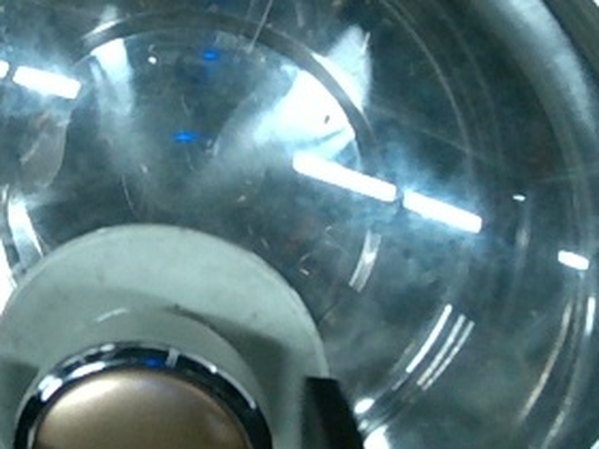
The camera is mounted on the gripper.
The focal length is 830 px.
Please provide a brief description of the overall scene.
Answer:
The photo is a close view of a shiny, transparent, circular surface that resembles a glass lid, with bright white streaks of light reflected across it. At the lower left, a bronze-coloured knob with a glossy rim sits above a pale round base. A dark object is partly visible at the bottom edge, beside the pale base.
From this vantage point, how far off is point (86, 58)? Reply in plain English.
Answer:
Measured from the camera, point (86, 58) is 21.6 centimetres away.
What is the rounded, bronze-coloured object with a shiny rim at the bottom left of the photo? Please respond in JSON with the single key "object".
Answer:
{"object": "knob"}
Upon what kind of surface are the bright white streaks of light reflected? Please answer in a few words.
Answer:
A shiny, transparent, glass-like surface.
